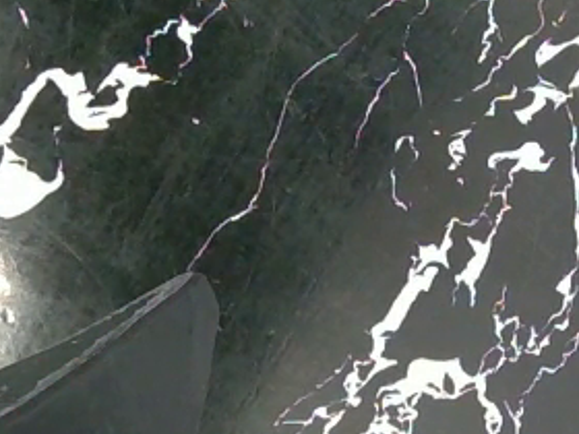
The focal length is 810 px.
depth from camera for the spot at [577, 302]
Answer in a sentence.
The spot at [577, 302] sits about 271 millimeters away.

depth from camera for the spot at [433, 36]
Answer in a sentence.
The spot at [433, 36] sits about 243 millimeters away.

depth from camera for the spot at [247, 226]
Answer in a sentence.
The spot at [247, 226] sits about 239 millimeters away.

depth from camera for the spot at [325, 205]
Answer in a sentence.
The spot at [325, 205] sits about 243 millimeters away.

